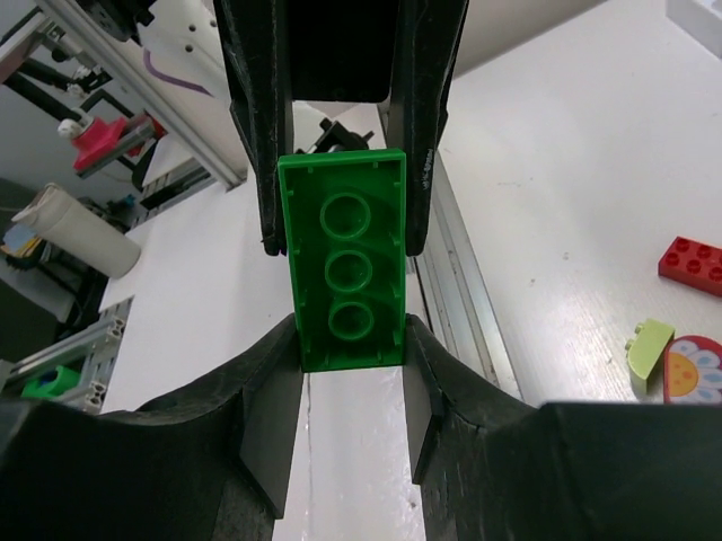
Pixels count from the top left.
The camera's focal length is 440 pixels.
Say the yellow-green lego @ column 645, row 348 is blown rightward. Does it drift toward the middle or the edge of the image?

the edge

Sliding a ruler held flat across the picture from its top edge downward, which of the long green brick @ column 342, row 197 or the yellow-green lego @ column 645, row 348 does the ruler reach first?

the long green brick

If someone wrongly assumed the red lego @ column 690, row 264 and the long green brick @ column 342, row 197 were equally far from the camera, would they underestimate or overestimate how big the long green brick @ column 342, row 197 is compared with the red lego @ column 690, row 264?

overestimate

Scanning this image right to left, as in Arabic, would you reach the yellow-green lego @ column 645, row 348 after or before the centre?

before

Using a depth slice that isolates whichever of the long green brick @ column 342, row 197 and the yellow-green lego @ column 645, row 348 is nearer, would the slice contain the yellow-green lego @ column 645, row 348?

no

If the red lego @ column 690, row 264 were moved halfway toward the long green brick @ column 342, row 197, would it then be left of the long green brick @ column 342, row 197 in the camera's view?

no

